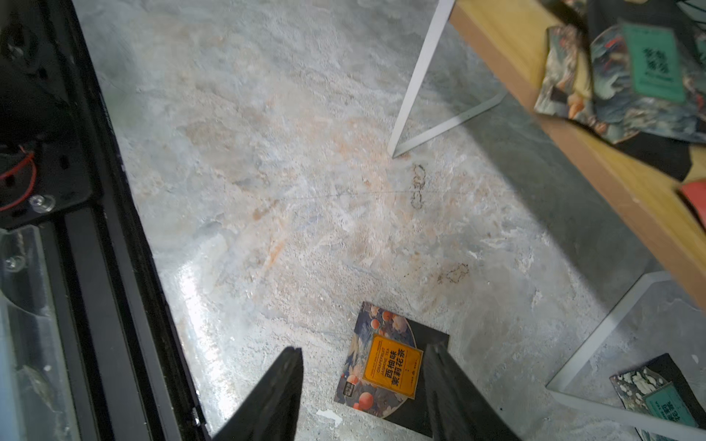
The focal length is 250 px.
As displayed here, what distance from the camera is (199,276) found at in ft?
0.743

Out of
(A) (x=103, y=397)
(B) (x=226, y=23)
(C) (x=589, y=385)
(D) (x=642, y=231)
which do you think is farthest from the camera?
(B) (x=226, y=23)

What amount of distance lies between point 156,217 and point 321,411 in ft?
0.736

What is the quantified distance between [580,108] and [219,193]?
289 millimetres

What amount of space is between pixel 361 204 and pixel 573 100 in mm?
186

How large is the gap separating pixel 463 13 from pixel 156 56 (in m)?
0.339

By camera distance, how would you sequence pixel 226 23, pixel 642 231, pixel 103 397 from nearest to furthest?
1. pixel 642 231
2. pixel 103 397
3. pixel 226 23

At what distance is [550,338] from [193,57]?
50.4 centimetres

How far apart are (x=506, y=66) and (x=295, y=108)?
22.8cm

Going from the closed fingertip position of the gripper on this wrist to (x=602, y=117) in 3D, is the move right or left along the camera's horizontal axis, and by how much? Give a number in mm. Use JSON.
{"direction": "right", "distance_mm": 128}

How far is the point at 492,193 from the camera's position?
1.006 feet

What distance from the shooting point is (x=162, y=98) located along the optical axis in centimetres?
27.5

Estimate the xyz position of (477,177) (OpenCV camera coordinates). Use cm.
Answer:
(14.8, -4.7, 31.1)

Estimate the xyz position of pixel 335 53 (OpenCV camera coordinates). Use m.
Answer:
(-0.032, -0.208, 0.336)

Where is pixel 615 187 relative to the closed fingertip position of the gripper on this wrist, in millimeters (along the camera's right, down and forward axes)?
(132, -65, 33)

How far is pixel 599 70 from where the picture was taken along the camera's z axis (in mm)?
135

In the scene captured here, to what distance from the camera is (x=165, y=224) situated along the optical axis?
23.5 cm

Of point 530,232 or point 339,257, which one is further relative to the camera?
point 530,232

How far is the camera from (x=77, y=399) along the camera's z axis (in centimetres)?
18.4

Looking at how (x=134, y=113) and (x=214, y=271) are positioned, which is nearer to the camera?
(x=214, y=271)

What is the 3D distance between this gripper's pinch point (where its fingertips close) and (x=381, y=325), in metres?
0.151

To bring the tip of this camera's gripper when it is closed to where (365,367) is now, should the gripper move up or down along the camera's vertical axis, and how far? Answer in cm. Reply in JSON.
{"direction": "down", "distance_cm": 7.6}

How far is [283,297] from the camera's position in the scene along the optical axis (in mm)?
233

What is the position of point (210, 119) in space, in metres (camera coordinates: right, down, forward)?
(-0.166, -0.102, 0.277)

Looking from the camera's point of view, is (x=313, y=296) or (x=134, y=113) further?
(x=134, y=113)

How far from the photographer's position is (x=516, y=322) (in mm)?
261

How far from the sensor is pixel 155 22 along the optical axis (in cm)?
30.6
